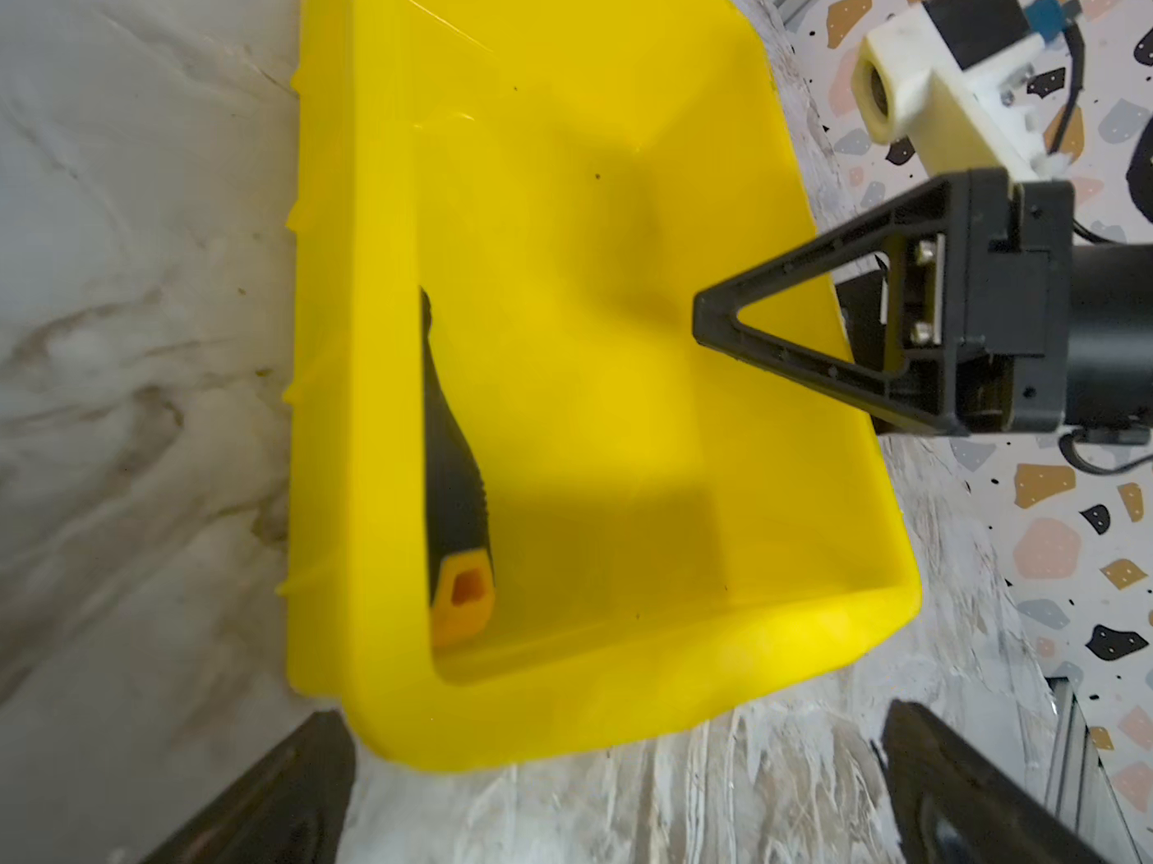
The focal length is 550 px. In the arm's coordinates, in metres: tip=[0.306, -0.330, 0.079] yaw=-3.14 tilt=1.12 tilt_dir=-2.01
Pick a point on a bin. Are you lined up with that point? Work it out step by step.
Bin: pixel (546, 165)
Spot straight below the gripper: (567, 751)
Gap right in the image ≈ 0.011 m, after correcting for the viewing angle (in raw pixels, the point is left of the landing spot)
Gap up in the image ≈ 0.202 m
Image right, in the arm's axes = (cos(yaw), sin(yaw)) = (cos(-3.14), sin(-3.14)) = (-1.000, -0.002)
Image up, in the arm's axes = (-sin(yaw), cos(yaw)) = (0.002, -1.000)
Move = gap right * image right + gap up * image up = 0.011 * (-1.000, -0.002) + 0.202 * (0.002, -1.000) = (-0.011, -0.202) m
Goal = tip + move = (0.306, -0.330) + (-0.011, -0.202) = (0.295, -0.532) m
Distance to move = sqrt((-0.011)^2 + (-0.202)^2) = 0.202 m
Lined up (within 0.02 m)? 0.202 >= 0.02, so no
